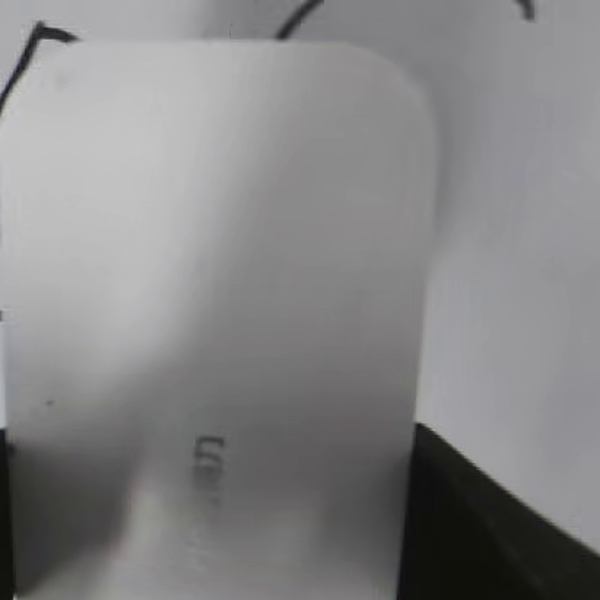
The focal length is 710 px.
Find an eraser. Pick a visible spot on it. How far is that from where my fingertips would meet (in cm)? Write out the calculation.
Where the fingertips would meet: at (203, 474), depth ≈ 12.1 cm
Eraser: at (216, 292), depth ≈ 9.6 cm
Forward = object depth - fingertip depth = 9.6 - 12.1 = -2.5 cm
Right of the fingertips ≈ 0.2 cm
Down from the fingertips ≈ -3.0 cm
Distance = √(forward² + right² + down²) = √((-2.5)² + 0.2² + (-3.0)²) = 3.9 cm
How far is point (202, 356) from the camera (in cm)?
9.7
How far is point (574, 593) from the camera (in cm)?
7.3
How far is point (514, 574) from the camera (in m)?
0.077
